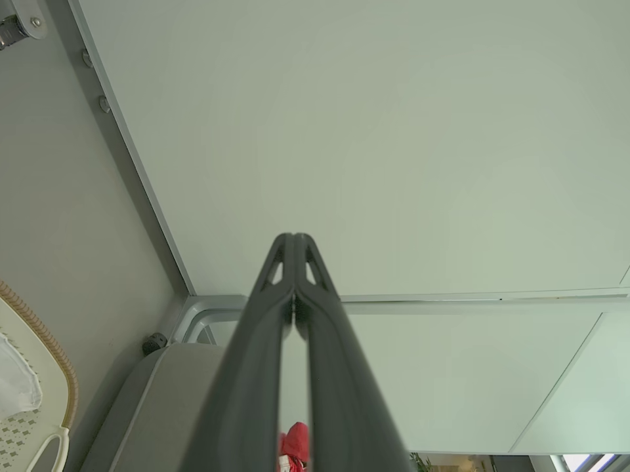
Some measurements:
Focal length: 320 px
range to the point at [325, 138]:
64 centimeters.
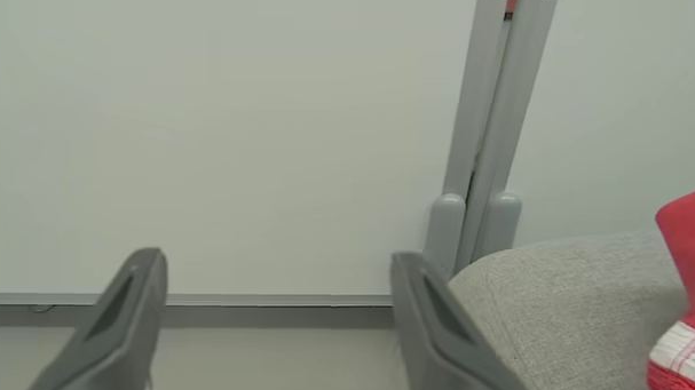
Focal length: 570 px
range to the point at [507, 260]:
44 centimeters.
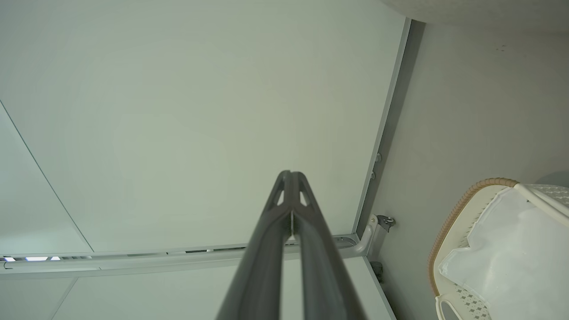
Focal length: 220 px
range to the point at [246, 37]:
59 centimeters.
